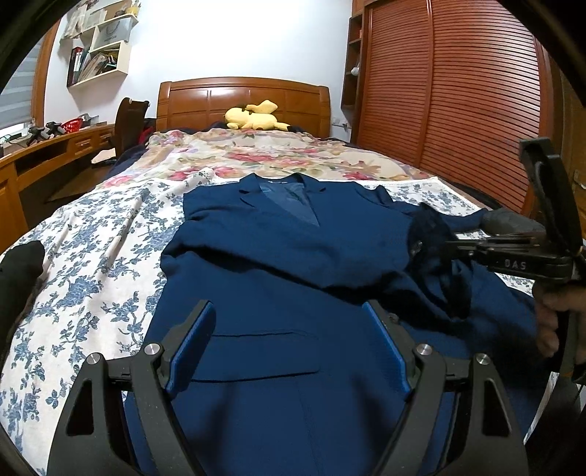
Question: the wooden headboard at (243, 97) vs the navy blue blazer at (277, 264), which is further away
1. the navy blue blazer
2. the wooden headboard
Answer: 2

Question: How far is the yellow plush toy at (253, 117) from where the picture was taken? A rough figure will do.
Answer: 4 feet

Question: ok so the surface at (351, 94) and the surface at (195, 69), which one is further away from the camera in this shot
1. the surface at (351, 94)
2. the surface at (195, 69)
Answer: 1

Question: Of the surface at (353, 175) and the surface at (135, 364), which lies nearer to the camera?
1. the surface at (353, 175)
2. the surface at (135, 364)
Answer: 2

